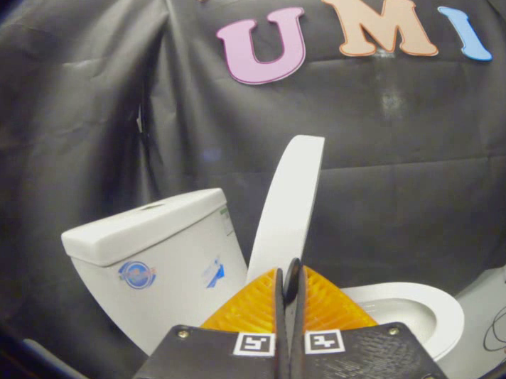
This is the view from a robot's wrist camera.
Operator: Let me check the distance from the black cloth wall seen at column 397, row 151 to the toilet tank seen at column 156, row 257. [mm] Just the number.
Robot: 659
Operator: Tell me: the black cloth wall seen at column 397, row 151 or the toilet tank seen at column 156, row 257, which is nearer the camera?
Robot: toilet tank
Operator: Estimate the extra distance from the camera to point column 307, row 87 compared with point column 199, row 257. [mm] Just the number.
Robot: 267
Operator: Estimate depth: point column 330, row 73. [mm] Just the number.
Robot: 593
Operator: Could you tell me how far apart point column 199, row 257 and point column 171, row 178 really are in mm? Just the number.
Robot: 459
